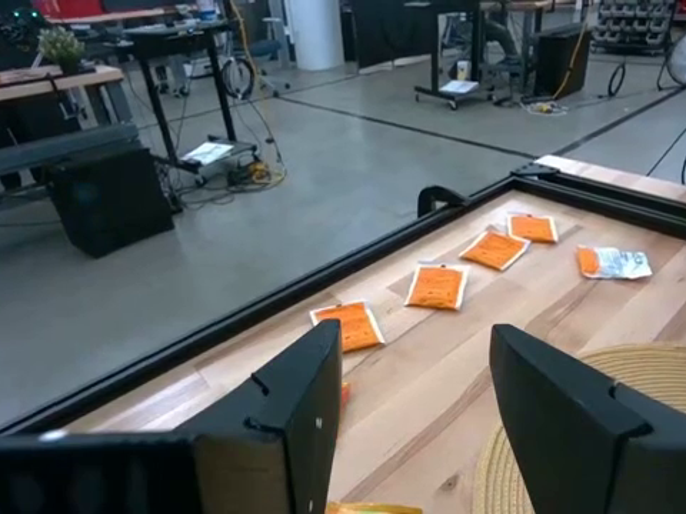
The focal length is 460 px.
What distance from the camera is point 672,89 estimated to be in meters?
3.991

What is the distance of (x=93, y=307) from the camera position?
2.129 meters

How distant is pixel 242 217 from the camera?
9.010 ft

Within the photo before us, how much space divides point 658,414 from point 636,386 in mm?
399

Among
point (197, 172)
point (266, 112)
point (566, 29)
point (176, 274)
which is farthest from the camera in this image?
point (266, 112)

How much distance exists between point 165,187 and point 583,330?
112.57 inches

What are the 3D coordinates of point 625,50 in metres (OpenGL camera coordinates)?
(3.042, 2.232, -4.745)

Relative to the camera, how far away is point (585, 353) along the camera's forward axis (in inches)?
16.81

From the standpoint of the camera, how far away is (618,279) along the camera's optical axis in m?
0.518

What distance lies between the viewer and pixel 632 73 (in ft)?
15.206

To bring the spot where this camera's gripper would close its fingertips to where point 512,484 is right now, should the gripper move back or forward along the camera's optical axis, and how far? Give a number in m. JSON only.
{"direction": "forward", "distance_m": 0.218}

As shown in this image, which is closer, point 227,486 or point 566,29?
point 227,486

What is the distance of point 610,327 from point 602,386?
1.472 feet

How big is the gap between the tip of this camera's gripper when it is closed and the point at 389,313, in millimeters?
414

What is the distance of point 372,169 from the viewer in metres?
3.143

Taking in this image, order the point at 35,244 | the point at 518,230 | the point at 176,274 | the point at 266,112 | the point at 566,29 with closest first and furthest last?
the point at 518,230
the point at 176,274
the point at 35,244
the point at 566,29
the point at 266,112

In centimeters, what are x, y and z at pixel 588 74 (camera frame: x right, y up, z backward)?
(256.5, 191.0, -464.5)

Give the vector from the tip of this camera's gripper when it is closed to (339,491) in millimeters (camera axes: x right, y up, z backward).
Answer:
(-21, -156, -237)

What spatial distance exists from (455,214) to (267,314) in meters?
0.321

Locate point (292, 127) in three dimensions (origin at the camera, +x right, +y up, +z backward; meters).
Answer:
(-0.448, 1.161, -4.216)

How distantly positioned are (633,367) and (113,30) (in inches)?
143.74

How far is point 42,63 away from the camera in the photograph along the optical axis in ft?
8.699

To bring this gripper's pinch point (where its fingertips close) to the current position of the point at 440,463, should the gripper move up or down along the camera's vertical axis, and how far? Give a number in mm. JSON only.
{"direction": "down", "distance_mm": 140}

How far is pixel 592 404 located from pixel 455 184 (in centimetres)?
279.9

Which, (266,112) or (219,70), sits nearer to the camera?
(219,70)

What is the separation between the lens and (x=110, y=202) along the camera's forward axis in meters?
2.507

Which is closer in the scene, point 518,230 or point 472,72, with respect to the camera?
point 518,230
